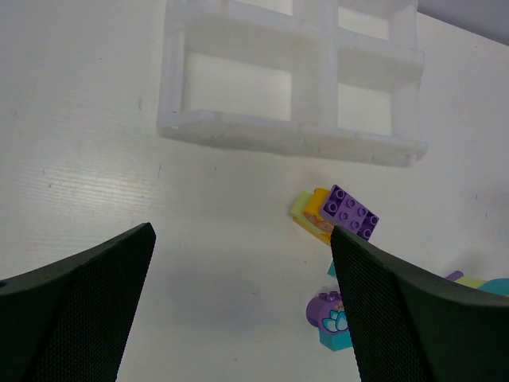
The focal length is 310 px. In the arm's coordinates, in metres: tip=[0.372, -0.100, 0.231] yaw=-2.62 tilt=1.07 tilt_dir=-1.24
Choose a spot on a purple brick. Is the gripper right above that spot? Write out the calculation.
Purple brick: pixel (342, 210)
Where the gripper would land: (187, 236)
Error right in the image: about 0.142 m
Error up in the image: about 0.027 m
Image right, in the arm's axes = (cos(yaw), sin(yaw)) = (cos(-2.62), sin(-2.62)) = (-0.867, -0.498)
Image up, in the arm's axes = (-sin(yaw), cos(yaw)) = (0.498, -0.867)
Move = error right * image right + error up * image up = 0.142 * (-0.867, -0.498) + 0.027 * (0.498, -0.867) = (-0.110, -0.094) m
Target = tip + move = (0.372, -0.100) + (-0.110, -0.094) = (0.262, -0.194) m
Length of the move = sqrt((-0.110)^2 + (-0.094)^2) = 0.145 m
Lined up (within 0.02 m)? 0.145 >= 0.02, so no
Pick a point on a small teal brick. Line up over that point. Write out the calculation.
Small teal brick: pixel (339, 341)
Where the gripper would land: (187, 236)
Error right in the image: about 0.180 m
Error up in the image: about -0.122 m
Image right, in the arm's axes = (cos(yaw), sin(yaw)) = (cos(-2.62), sin(-2.62)) = (-0.867, -0.498)
Image up, in the arm's axes = (-sin(yaw), cos(yaw)) = (0.498, -0.867)
Move = error right * image right + error up * image up = 0.180 * (-0.867, -0.498) + (-0.122) * (0.498, -0.867) = (-0.217, 0.016) m
Target = tip + move = (0.372, -0.100) + (-0.217, 0.016) = (0.155, -0.084) m
Length of the move = sqrt((-0.217)^2 + 0.016^2) = 0.218 m
Lined up before moving (within 0.02 m)? 0.218 >= 0.02, so no
